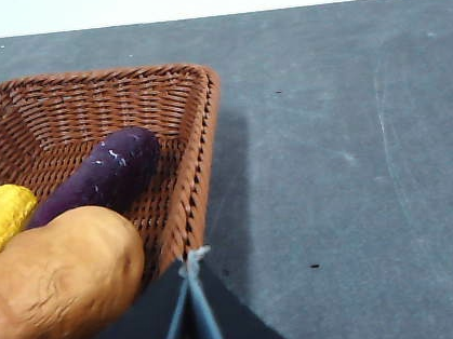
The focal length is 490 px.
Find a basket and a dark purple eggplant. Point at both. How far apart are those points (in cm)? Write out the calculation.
Basket: pixel (32, 126), depth ≈ 41.6 cm
Dark purple eggplant: pixel (115, 175), depth ≈ 30.8 cm
Offset across the image ≈ 9.7 cm
Depth offset = 41.6 - 30.8 = 10.8 cm
Distance = √(offset across the image² + depth offset²) = √(9.7² + 10.8²) = 14.5 cm
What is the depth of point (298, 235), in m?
0.311
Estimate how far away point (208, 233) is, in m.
0.322
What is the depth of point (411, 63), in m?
0.501
